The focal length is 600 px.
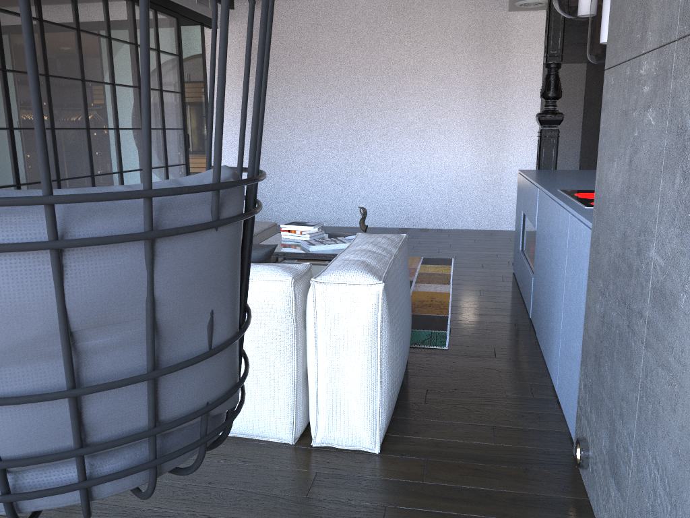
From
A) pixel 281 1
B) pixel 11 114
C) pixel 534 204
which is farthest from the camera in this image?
pixel 281 1

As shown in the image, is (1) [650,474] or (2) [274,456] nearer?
(1) [650,474]

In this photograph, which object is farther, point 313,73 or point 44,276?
point 313,73

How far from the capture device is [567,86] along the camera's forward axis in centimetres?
1196

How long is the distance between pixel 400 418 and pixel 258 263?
864 millimetres

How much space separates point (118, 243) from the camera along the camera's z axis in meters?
0.79

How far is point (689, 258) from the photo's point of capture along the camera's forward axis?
1.14 metres

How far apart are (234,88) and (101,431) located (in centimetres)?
691

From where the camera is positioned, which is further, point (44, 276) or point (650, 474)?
point (650, 474)

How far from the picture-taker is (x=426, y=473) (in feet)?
6.79

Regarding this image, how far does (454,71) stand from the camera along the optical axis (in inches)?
267

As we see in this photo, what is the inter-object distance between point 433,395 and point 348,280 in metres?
0.87

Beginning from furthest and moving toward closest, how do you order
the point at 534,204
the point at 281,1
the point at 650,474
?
1. the point at 281,1
2. the point at 534,204
3. the point at 650,474

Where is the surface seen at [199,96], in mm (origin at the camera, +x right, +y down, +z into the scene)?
(-1813, -2062, 7427)

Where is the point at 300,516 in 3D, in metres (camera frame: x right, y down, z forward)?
(-0.14, 0.78, 1.85)

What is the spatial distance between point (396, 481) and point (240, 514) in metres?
0.53

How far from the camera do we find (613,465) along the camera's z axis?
163 centimetres

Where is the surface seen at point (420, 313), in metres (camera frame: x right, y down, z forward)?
(0.48, 0.32, 3.85)

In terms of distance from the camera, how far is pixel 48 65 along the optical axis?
433 cm

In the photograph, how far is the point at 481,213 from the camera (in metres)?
7.05

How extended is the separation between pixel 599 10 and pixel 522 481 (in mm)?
2078

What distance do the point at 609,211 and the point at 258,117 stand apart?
122cm

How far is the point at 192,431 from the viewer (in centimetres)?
103
